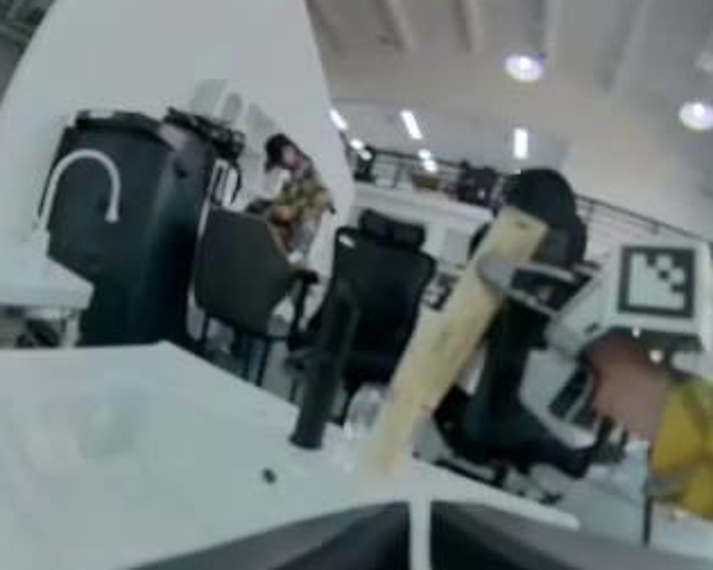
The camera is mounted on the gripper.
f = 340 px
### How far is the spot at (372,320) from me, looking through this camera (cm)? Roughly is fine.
around 150 centimetres

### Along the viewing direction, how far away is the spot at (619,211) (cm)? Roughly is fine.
around 484 centimetres

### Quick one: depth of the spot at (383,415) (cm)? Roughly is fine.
around 35 centimetres

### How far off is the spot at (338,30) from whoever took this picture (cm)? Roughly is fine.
around 643 centimetres

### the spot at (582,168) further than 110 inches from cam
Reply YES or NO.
YES

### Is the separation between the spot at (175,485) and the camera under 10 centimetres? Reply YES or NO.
NO

